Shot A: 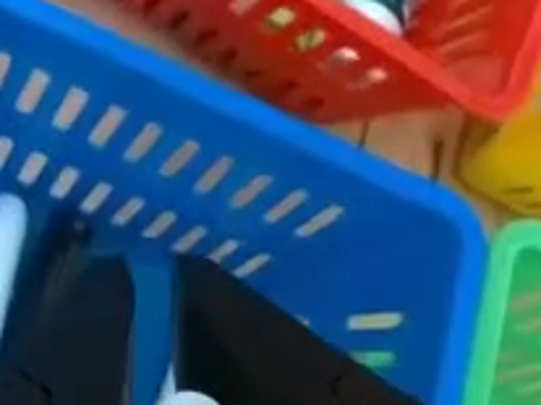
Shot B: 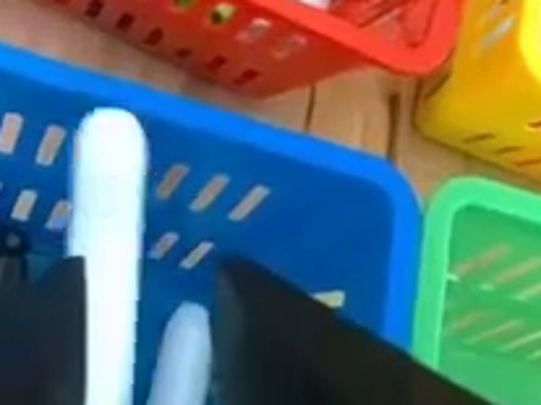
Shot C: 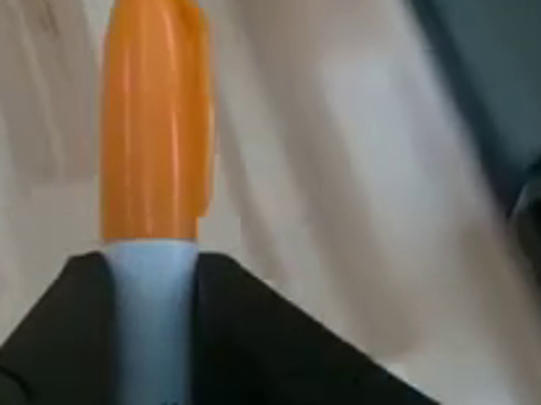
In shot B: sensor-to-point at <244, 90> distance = 18.7 cm
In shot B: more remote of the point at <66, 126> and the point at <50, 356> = the point at <66, 126>
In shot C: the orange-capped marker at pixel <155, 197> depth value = 10.2 cm
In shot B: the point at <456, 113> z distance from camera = 19.0 cm
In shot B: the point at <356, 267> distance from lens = 14.0 cm
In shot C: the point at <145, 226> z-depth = 10.0 cm
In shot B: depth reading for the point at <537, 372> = 20.2 cm
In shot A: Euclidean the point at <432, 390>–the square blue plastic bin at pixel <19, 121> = 8.1 cm
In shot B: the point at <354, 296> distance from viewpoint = 13.9 cm
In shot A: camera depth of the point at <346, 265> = 16.4 cm
